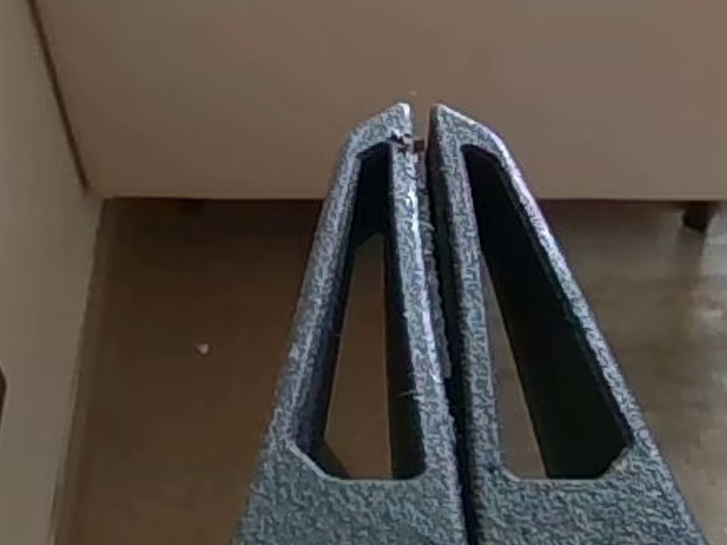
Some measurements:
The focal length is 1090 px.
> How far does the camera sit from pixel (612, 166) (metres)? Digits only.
1.201
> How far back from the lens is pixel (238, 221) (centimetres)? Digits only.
139.6
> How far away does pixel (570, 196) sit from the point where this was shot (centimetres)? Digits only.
124.0
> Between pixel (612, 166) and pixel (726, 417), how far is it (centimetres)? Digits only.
31.9
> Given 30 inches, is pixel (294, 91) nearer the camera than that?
No.
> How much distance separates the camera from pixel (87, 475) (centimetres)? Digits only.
119.8
